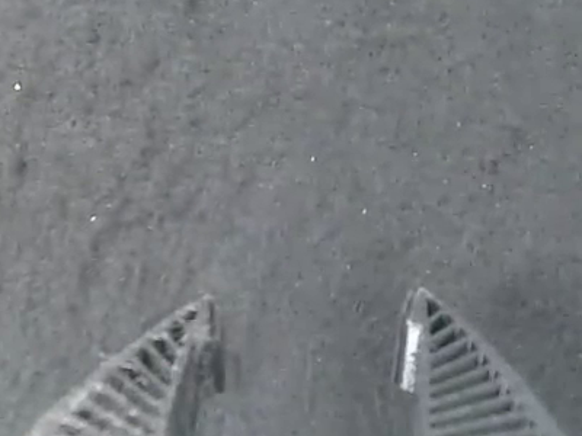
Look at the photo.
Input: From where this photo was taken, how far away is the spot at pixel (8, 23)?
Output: 7.5 inches
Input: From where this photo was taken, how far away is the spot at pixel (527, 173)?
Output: 6.5 inches
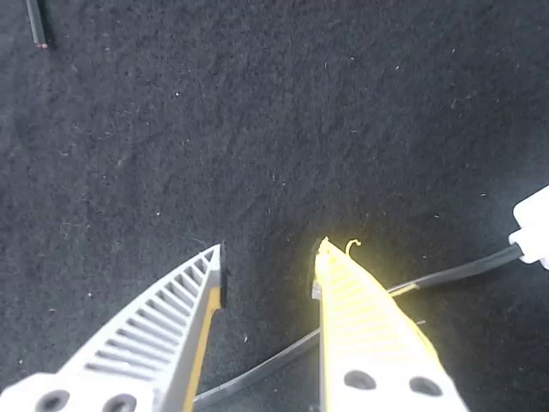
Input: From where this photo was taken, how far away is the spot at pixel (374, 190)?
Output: 6.0 inches
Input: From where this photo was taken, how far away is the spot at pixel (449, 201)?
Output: 5.9 inches
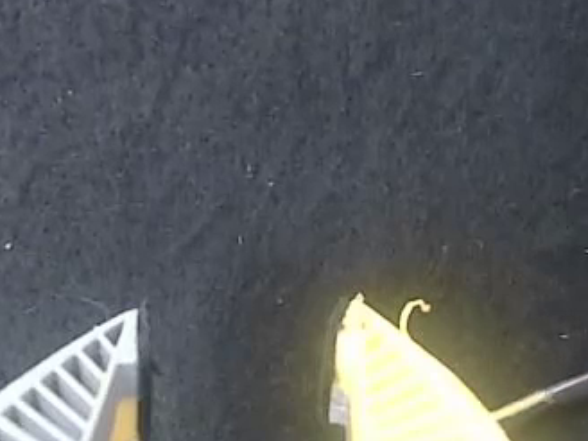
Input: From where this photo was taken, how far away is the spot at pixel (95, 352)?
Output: 4.4 inches
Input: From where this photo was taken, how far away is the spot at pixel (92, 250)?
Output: 6.1 inches
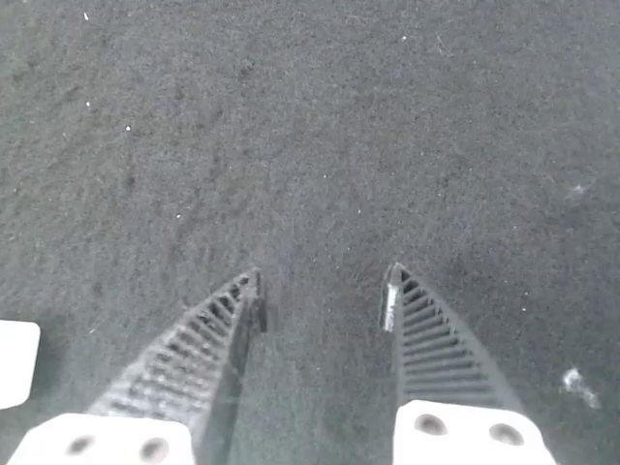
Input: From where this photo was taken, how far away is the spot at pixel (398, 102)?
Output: 6.9 inches
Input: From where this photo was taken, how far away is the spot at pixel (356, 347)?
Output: 6.0 inches
